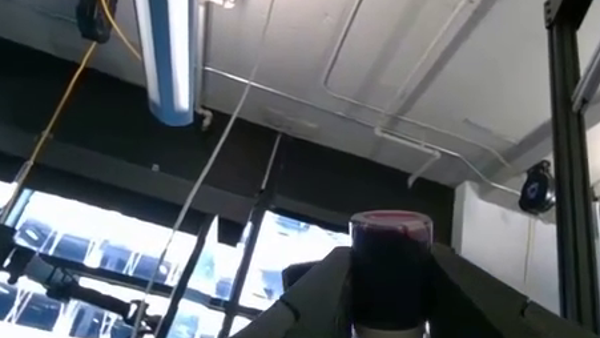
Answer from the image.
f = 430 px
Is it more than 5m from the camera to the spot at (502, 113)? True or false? False
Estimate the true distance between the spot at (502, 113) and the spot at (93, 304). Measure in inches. 82in
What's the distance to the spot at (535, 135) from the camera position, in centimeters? 227cm
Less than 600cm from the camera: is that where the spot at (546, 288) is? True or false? True
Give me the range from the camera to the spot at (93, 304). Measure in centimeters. 84cm
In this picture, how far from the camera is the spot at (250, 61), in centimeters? 238cm
